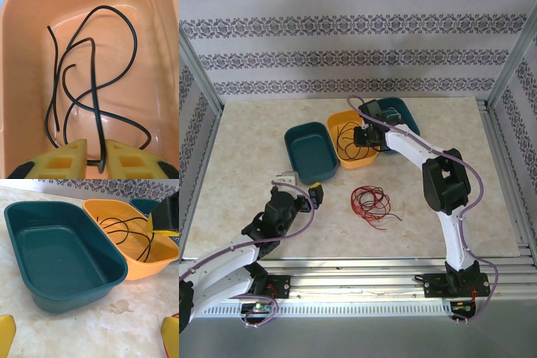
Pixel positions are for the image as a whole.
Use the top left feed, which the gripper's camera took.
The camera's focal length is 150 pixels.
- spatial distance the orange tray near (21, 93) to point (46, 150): 3 inches.
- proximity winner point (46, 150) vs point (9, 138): Point (9, 138).
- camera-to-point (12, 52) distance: 6 inches.
